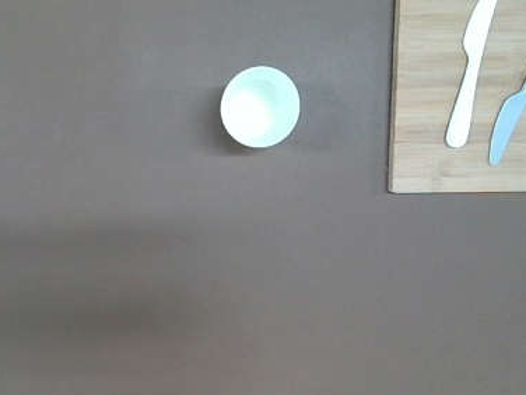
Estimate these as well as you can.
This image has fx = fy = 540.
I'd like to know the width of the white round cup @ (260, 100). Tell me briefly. Approximately 7.7 cm.
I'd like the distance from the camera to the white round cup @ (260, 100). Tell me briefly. I'd estimate 55.9 cm.
